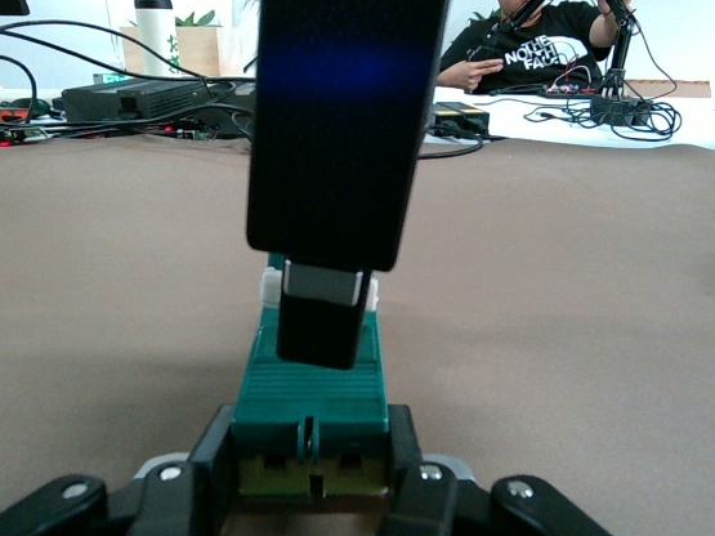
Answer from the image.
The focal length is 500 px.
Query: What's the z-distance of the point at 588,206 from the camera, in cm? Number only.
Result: 40.0
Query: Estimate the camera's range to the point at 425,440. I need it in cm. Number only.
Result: 16.8
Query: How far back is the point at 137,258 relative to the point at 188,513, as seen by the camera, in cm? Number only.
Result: 20.6
